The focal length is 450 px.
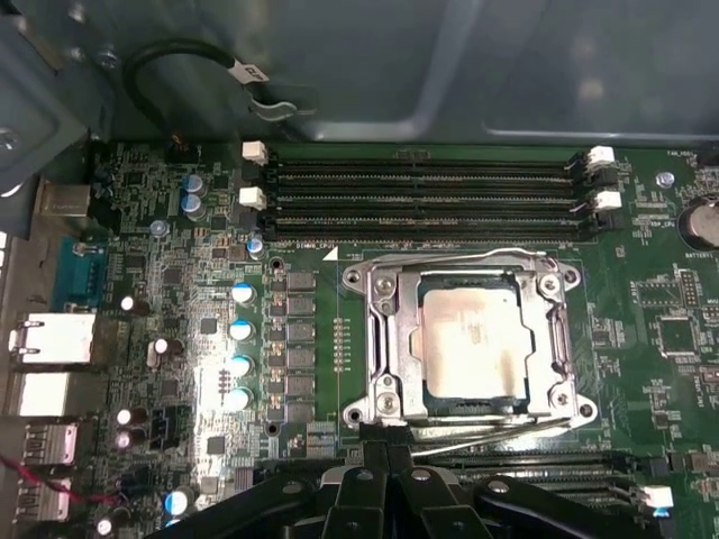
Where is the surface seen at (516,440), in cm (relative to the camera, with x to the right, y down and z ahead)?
(6.3, 6.7, 17.8)

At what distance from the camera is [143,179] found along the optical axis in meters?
0.196

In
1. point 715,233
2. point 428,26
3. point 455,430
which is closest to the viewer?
point 428,26

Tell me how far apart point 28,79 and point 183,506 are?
14.6 cm

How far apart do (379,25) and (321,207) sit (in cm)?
7.6

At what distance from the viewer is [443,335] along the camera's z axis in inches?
7.04

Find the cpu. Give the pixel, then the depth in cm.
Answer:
(472, 340), 17.9 cm

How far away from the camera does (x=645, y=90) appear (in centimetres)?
17.3

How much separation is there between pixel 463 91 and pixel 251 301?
0.119 meters

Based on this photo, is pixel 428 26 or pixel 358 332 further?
pixel 358 332

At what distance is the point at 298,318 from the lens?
0.604ft

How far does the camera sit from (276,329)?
0.184m

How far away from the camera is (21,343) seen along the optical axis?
0.149 m

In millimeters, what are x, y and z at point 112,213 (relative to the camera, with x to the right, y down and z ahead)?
(-104, -26, 186)

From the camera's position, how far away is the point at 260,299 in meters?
0.187

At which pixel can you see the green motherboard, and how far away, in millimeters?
[170, 225], 192 millimeters

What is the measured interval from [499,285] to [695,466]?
0.107 metres

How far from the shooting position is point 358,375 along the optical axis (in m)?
0.181

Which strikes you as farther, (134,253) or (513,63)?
(134,253)
